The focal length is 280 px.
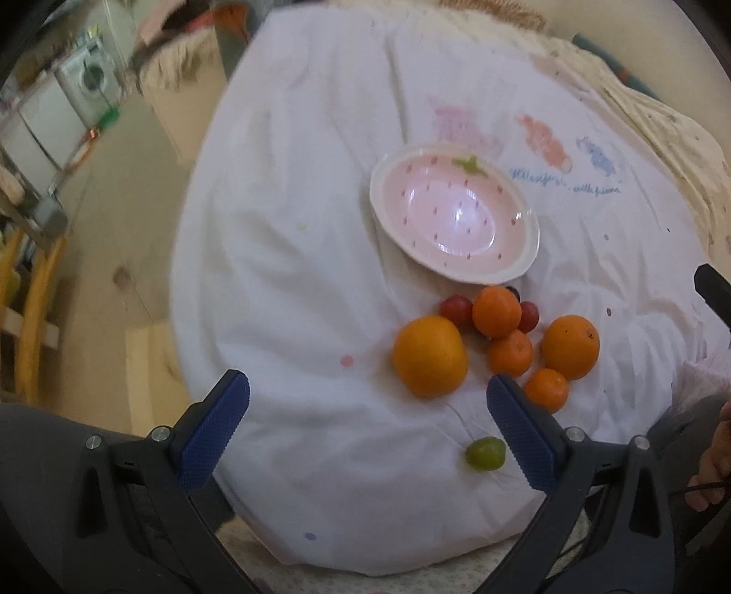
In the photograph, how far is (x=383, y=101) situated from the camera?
362 mm

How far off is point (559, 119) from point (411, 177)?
451 millimetres

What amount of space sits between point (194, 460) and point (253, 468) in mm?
153

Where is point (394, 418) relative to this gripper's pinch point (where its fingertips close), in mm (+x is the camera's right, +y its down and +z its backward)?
(21, 60, -67)

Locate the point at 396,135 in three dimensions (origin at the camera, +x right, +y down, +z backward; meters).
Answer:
(0.040, -0.212, -0.336)

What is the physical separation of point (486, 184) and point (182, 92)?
0.82m

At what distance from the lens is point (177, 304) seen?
0.798 ft

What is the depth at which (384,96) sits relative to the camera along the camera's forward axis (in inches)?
14.46

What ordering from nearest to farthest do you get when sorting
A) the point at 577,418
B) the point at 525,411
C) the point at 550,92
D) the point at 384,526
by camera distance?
1. the point at 525,411
2. the point at 384,526
3. the point at 577,418
4. the point at 550,92

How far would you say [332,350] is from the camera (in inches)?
8.62

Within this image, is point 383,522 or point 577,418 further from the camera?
point 577,418

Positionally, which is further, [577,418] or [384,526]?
[577,418]

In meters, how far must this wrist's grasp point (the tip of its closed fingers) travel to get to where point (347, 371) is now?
0.09

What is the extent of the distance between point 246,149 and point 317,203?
128 mm

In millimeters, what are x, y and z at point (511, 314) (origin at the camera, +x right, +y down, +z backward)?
(118, 17, -210)

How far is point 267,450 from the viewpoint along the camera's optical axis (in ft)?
0.60

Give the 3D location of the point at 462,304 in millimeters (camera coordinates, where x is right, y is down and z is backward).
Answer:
(83, 10, -236)

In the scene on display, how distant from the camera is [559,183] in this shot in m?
0.34

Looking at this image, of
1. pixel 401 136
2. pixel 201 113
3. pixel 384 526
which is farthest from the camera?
pixel 201 113

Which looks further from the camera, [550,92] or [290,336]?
[550,92]

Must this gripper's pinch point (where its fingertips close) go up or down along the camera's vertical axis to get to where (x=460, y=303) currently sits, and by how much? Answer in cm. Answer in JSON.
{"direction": "up", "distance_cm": 2.6}

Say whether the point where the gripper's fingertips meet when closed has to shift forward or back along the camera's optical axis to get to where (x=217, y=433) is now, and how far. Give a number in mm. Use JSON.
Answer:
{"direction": "back", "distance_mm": 54}

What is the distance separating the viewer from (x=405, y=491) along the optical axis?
177 mm

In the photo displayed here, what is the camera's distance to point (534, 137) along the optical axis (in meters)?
0.37

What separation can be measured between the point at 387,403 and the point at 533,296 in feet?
0.62

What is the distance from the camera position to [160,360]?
1.726 feet

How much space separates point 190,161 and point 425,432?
1.08 m
